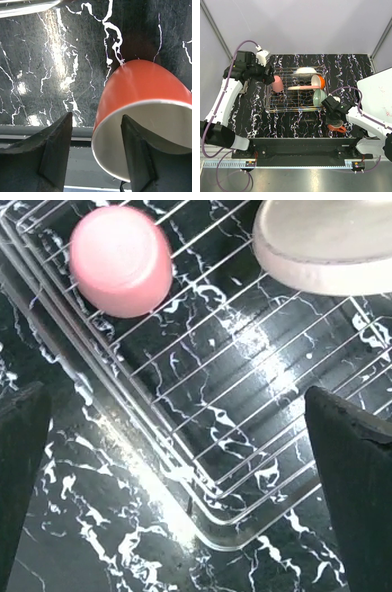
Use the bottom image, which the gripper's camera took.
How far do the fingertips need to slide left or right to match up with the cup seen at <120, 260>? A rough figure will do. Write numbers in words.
Left: four centimetres
